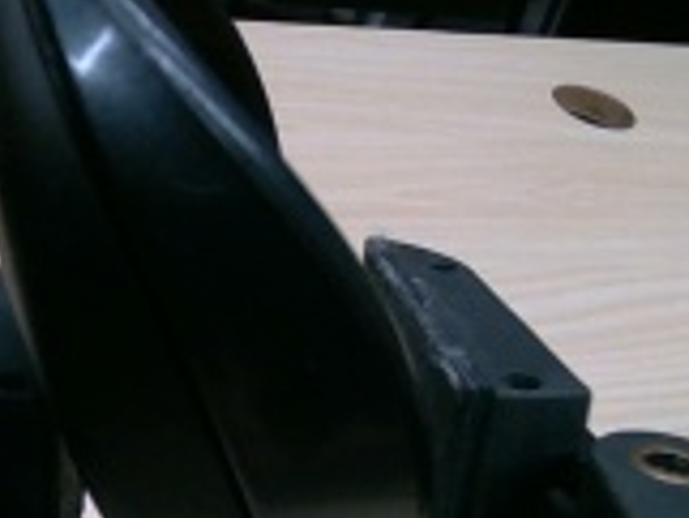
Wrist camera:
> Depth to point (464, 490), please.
3.2 in
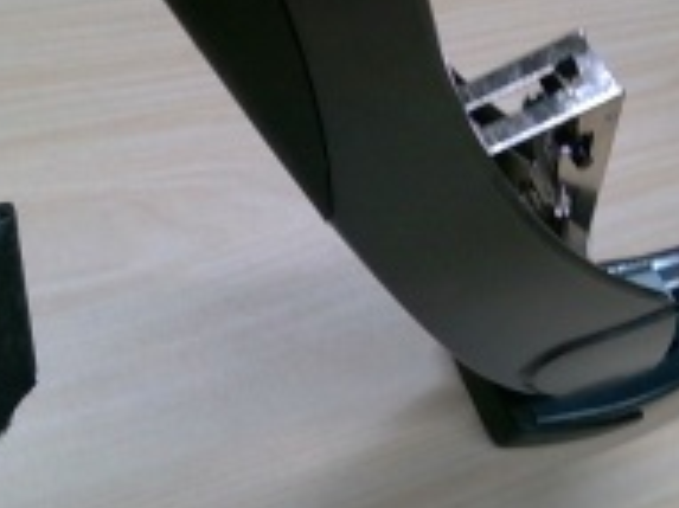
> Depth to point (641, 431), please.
9.7 in
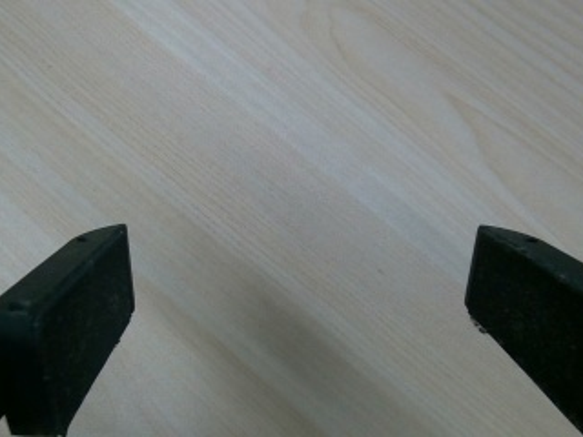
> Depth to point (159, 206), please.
6.2 in
